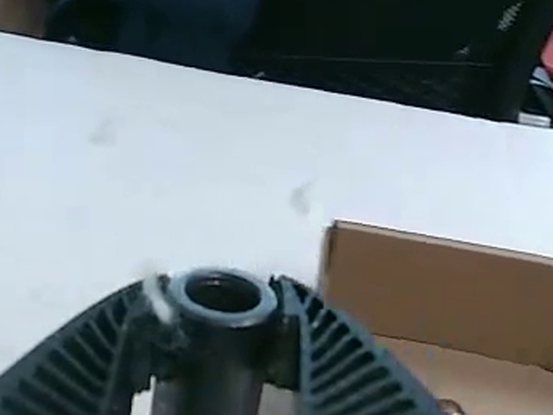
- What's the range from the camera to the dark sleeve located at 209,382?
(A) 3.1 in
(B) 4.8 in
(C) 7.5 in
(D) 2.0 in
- B
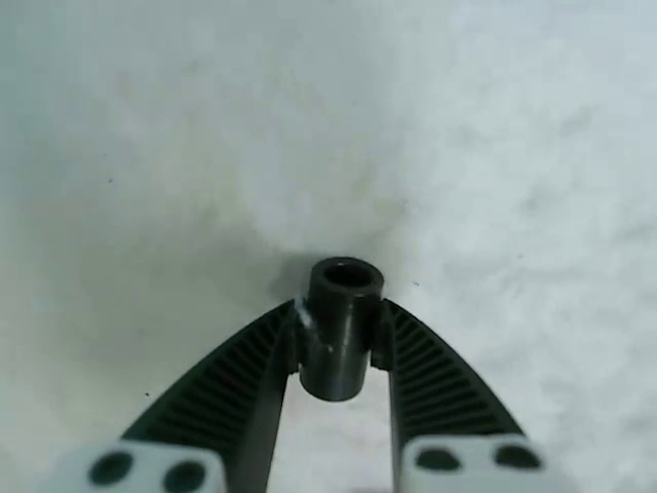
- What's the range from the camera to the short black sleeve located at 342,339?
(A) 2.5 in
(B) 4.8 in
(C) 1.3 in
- B
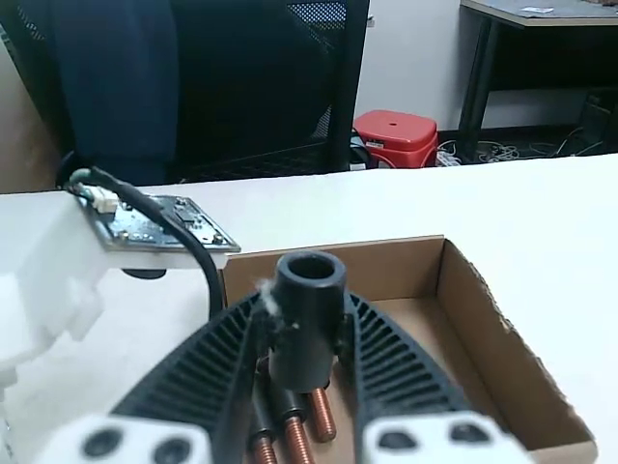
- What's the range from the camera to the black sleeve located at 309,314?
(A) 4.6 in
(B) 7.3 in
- A
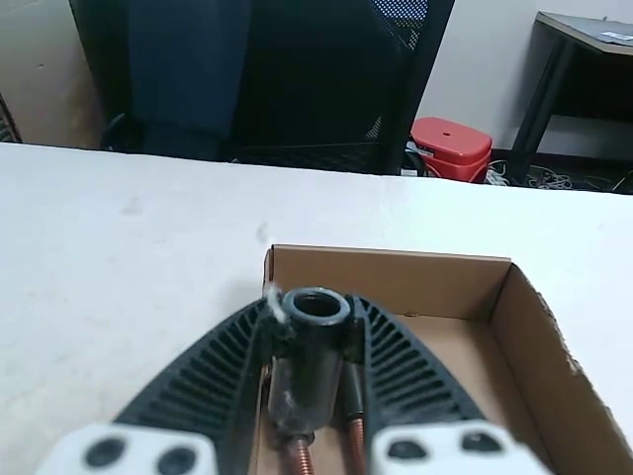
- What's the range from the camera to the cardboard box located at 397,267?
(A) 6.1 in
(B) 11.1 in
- B
